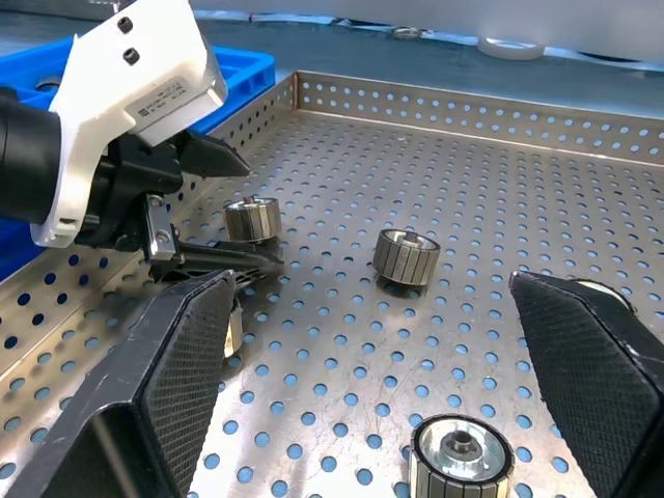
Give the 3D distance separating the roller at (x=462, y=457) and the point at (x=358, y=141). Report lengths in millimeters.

308 millimetres

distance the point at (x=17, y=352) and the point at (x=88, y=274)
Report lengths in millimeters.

51 millimetres

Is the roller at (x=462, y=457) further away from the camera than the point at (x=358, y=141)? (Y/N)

N

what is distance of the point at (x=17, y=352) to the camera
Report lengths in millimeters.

199 millimetres

